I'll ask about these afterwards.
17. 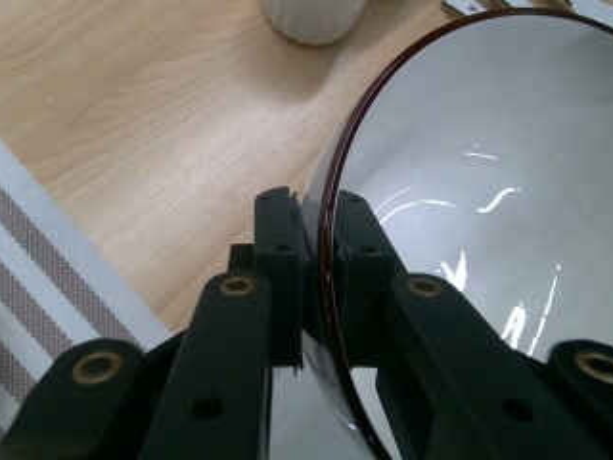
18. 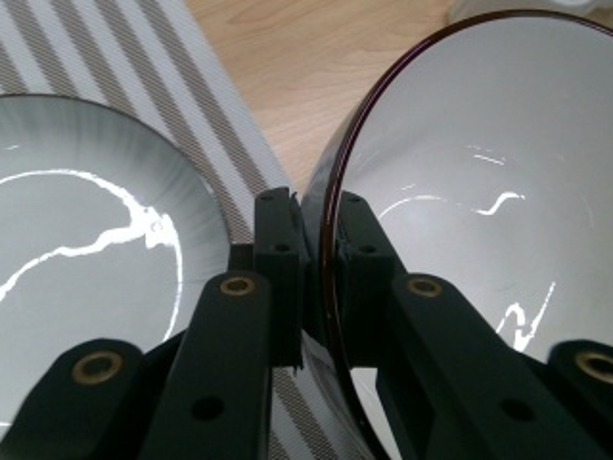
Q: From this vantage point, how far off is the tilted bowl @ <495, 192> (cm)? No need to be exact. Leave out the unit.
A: 16
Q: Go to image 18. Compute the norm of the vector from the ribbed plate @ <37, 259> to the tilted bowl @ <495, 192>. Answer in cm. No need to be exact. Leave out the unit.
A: 21
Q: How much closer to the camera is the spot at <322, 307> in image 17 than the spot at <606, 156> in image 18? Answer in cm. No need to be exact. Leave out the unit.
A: 6
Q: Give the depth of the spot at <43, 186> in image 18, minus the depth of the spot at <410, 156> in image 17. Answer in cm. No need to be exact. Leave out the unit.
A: 7
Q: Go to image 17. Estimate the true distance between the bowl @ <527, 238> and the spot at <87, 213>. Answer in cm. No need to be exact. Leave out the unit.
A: 20
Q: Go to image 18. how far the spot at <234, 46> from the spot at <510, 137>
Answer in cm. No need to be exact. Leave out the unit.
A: 18
